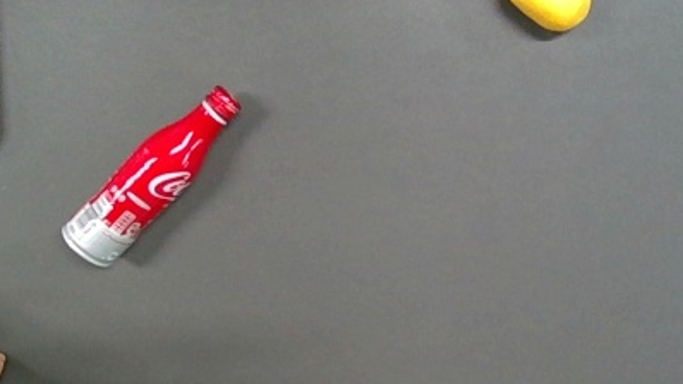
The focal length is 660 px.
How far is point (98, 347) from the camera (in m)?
0.622
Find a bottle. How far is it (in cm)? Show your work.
Position in the image: (150, 180)
Endpoints: (79, 255), (230, 94)
Size in the image = √((230 - 79)² + (255 - 94)²) = 221 px
Physical size ≈ 19.6 cm
Distance = focal length × physical size / size in the image = 660 × 19.6 / 221 = 58.5 cm
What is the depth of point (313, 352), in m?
0.627
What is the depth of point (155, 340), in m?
0.622
